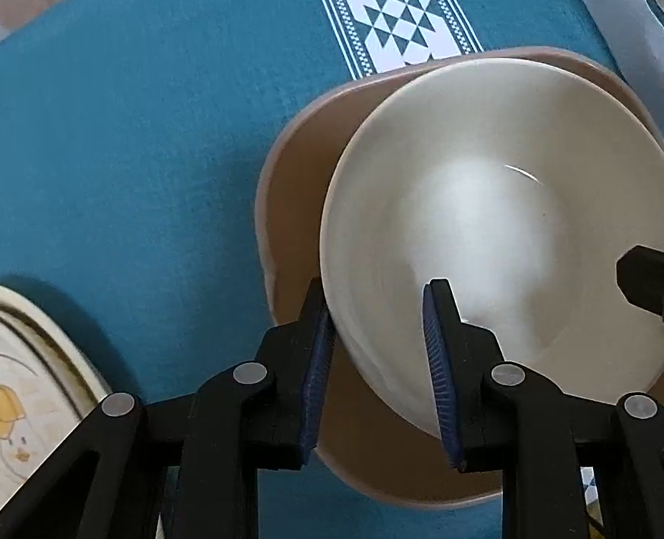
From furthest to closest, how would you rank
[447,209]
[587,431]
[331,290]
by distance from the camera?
[447,209]
[331,290]
[587,431]

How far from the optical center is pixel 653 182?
0.125 m

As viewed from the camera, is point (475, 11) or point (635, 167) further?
point (475, 11)

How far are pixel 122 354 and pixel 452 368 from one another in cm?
18.6

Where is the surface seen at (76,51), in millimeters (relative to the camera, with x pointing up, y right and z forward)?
(129, -170, 220)

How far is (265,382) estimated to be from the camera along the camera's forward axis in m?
0.079

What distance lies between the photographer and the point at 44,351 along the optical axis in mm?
183

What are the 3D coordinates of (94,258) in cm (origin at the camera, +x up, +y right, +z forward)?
(0.1, -12.9, 21.3)

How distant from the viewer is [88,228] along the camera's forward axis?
0.215 meters

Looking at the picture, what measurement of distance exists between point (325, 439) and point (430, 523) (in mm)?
114

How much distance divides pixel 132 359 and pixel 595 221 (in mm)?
224

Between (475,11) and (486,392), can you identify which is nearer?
(486,392)

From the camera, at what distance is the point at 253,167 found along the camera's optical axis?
21.2 centimetres

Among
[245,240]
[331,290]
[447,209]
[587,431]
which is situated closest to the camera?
[587,431]

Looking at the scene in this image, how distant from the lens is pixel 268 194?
0.141 metres

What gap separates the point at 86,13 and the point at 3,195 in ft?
0.427

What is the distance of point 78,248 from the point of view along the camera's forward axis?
21.4 centimetres

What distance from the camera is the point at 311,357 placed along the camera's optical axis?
0.297ft

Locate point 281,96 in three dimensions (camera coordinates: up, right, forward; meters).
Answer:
(0.088, -0.027, 0.213)

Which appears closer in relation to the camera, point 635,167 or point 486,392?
point 486,392

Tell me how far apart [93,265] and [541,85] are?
0.228 meters

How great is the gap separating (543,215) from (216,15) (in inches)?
8.17

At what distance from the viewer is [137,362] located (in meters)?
0.209
